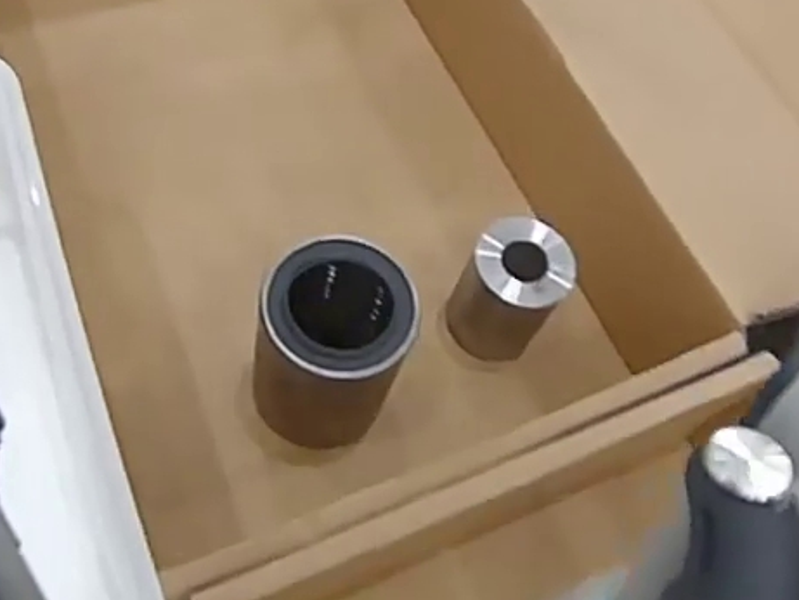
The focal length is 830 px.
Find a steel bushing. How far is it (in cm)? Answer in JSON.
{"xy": [519, 290], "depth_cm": 30.4}
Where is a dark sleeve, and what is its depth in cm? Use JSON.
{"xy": [326, 354], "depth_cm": 25.7}
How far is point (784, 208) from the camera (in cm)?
36.5
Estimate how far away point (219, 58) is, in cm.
39.8
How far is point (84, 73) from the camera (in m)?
0.380
